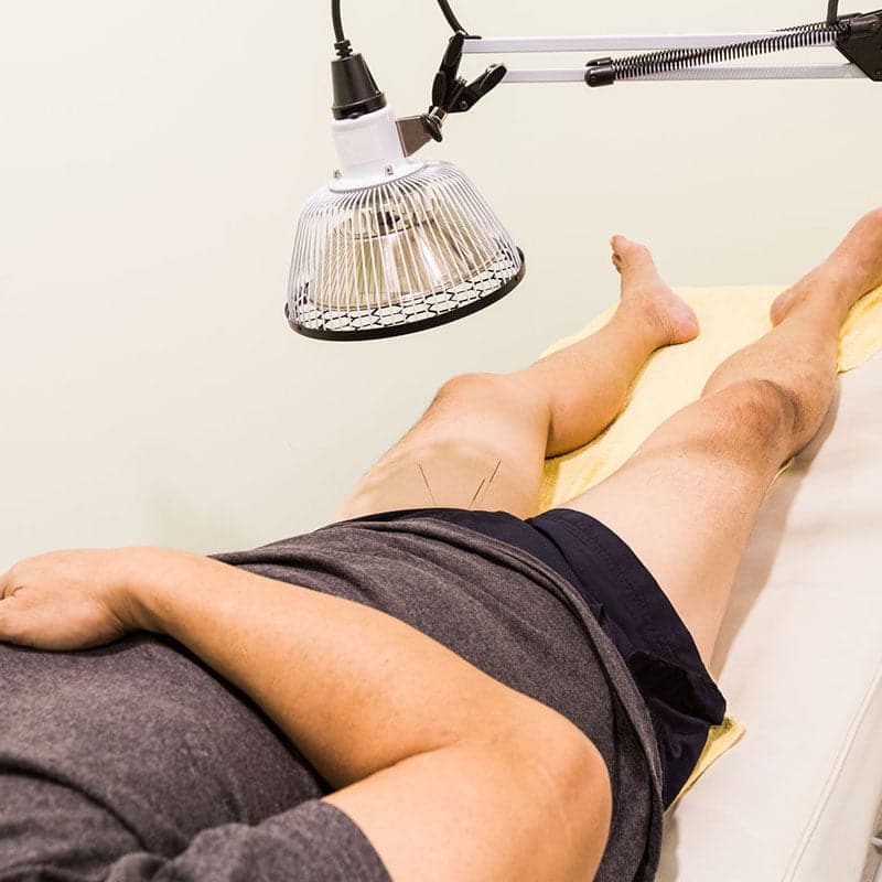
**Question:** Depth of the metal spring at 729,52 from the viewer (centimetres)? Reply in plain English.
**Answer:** 127 cm, roughly.

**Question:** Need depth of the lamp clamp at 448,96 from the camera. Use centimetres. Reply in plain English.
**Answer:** 127 cm or so.

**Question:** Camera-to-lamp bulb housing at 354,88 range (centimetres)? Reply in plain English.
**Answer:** That's 120 cm.

